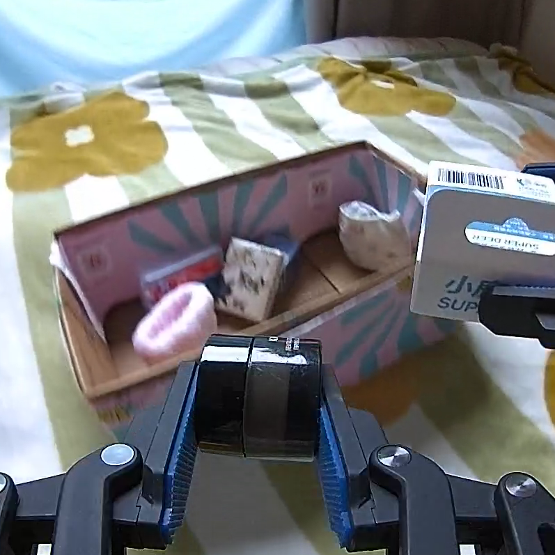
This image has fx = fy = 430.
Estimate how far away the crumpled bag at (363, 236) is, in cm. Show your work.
Physical size ≈ 6.7 cm
Opposite edges: (339, 236), (409, 236)
Size in the image = 409 - 339 = 70 px
Distance = focal length * physical size / size in the image = 430 * 6.7 / 70 = 41.2 cm
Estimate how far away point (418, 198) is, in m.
0.369
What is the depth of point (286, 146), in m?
0.616
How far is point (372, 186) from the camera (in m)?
0.433
